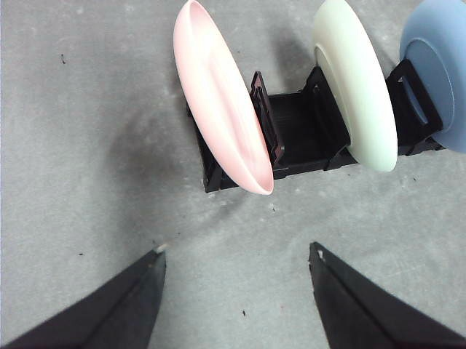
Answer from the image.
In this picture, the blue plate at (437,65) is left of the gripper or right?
Right
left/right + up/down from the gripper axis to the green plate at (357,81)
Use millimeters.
103 mm right / 46 mm up
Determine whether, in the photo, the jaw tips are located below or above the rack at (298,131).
Below
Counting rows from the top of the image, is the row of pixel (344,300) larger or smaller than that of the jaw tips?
Larger
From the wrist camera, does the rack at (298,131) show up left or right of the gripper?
Right
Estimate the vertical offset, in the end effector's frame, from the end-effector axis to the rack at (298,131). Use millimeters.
30 mm down
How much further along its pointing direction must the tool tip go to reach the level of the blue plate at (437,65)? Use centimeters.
Roughly 29.5 cm
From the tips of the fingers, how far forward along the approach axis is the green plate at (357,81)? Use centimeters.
Roughly 19.7 cm
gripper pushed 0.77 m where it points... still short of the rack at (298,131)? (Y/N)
N
